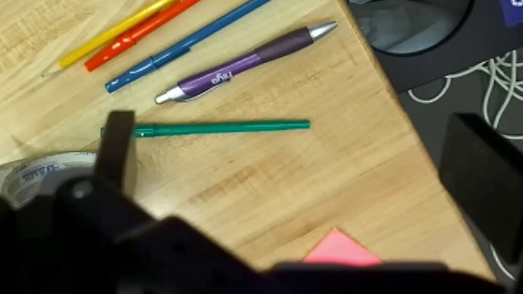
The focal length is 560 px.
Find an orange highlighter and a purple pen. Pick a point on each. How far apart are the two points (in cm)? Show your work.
Orange highlighter: at (134, 34), depth: about 38.7 cm
Purple pen: at (297, 39), depth: about 38.5 cm
Difference across the image: about 11.2 cm
Depth difference = 38.7 - 38.5 = 0.2 cm
Total distance = sqrt(difference across the image^2 + depth difference^2) = sqrt(11.2^2 + 0.2^2) = 11.2 cm
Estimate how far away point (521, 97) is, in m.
1.47
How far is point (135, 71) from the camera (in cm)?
39.4
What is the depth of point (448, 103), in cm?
147.1
